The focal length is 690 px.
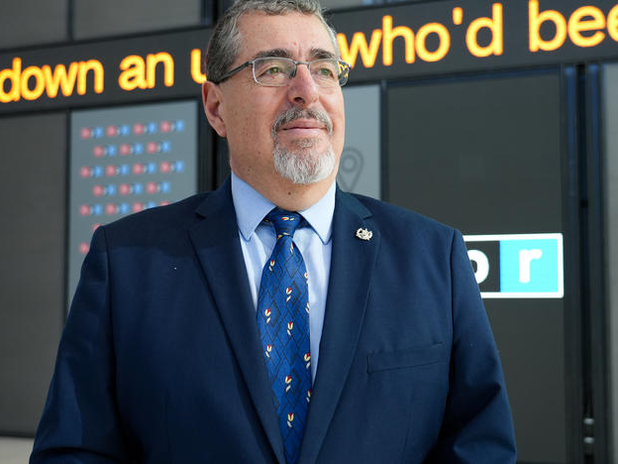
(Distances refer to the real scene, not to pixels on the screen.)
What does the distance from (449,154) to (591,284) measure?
1.19 meters

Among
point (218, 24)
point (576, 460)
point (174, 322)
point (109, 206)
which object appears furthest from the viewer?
point (109, 206)

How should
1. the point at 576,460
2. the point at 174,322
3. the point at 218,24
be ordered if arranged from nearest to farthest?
the point at 174,322 < the point at 218,24 < the point at 576,460

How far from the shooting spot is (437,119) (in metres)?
4.52

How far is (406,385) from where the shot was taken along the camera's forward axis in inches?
48.0

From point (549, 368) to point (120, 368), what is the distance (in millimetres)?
3567

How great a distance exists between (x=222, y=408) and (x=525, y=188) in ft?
11.7

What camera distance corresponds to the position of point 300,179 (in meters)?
1.37

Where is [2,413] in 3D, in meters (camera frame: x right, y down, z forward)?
(-2.41, 1.43, 5.35)

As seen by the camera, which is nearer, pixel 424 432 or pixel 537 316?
pixel 424 432

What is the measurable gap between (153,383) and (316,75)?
0.69 m

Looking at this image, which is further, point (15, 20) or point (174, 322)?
point (15, 20)

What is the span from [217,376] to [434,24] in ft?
12.6

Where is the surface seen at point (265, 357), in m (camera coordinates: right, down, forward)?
(-0.08, 0.23, 1.23)

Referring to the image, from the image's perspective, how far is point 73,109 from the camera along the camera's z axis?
5391mm

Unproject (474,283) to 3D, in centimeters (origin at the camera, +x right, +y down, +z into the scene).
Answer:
(33, 10, 138)

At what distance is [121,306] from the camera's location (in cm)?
125

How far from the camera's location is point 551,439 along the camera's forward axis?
424cm

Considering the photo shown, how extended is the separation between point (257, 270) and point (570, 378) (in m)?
3.43

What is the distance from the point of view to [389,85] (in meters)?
4.65

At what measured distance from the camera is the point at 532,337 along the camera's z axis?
4.27m

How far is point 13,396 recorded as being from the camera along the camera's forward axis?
533 centimetres

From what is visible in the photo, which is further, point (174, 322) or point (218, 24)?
point (218, 24)
